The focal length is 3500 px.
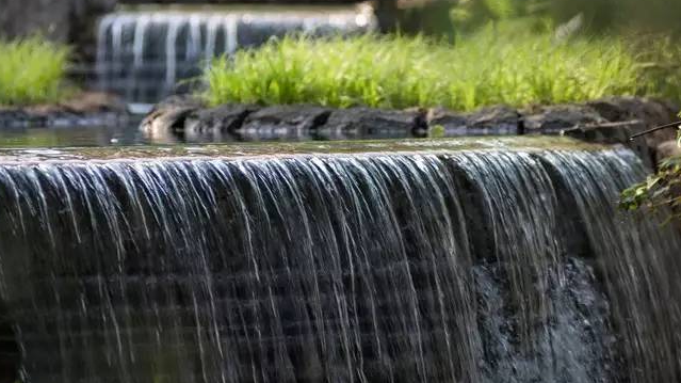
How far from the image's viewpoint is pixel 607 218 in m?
15.6

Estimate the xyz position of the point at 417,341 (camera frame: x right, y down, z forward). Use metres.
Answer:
(0.30, 0.58, 13.59)

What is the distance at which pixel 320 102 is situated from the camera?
19.9 m

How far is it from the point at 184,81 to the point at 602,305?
6.73m

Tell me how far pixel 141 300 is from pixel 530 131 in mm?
6023

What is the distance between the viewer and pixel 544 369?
48.1ft

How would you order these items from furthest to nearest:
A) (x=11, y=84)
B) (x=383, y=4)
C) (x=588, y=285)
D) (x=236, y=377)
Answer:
1. (x=383, y=4)
2. (x=11, y=84)
3. (x=588, y=285)
4. (x=236, y=377)

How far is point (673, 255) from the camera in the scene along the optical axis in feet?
54.5

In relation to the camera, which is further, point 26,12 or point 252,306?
point 26,12

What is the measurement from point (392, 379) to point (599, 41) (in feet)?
27.8

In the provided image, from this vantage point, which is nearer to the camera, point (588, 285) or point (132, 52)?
point (588, 285)

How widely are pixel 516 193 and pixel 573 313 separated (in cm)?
59

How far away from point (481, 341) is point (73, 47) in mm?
11074

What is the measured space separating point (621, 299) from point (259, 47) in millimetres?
9280

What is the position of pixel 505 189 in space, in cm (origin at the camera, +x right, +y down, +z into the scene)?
(70, -1, 1478)

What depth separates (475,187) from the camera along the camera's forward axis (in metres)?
14.5

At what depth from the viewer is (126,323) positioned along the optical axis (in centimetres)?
1223

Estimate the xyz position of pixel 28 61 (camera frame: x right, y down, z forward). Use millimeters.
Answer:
(-2063, -859, 23157)

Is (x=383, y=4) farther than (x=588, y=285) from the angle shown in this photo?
Yes

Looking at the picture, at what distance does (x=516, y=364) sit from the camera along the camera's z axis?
14.4 metres

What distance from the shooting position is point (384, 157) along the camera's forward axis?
14.2 m

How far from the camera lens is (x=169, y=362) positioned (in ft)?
40.2

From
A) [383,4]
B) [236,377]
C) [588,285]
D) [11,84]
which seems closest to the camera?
[236,377]
